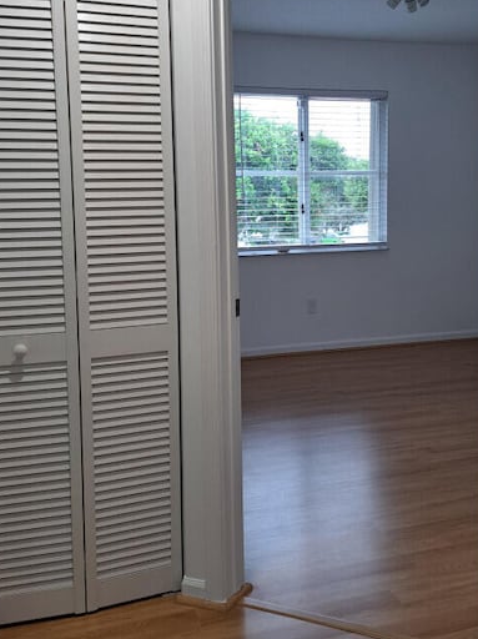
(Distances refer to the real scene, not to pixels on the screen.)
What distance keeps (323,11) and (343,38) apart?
0.92m

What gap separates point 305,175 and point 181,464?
3906 millimetres

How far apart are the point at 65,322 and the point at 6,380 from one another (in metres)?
0.24

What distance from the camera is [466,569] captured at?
2.71 meters

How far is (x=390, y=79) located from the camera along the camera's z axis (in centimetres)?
609

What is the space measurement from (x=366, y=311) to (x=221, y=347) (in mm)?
4109

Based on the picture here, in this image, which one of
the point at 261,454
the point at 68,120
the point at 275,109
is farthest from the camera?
the point at 275,109

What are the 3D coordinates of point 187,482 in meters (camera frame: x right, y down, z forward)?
(-0.16, 0.53, 2.53)

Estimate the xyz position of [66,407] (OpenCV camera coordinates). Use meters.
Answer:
(-0.53, 0.27, 2.42)

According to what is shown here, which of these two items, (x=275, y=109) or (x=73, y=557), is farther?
(x=275, y=109)

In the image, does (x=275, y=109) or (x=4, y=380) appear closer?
(x=4, y=380)

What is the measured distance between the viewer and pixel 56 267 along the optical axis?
2346 millimetres

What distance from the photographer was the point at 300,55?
5.87 m

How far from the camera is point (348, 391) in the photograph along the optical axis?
509 cm

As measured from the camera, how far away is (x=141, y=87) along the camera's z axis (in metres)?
2.35

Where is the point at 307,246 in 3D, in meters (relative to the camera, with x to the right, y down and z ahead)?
(0.56, -0.60, 6.12)

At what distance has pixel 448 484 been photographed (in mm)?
3450

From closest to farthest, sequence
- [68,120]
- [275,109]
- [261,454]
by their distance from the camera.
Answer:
[68,120], [261,454], [275,109]

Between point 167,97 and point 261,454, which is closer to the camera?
point 167,97

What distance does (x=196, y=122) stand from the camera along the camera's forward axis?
231cm

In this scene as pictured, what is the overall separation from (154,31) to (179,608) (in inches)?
72.1

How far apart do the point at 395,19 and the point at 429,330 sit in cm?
264

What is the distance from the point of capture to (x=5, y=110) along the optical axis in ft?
7.37
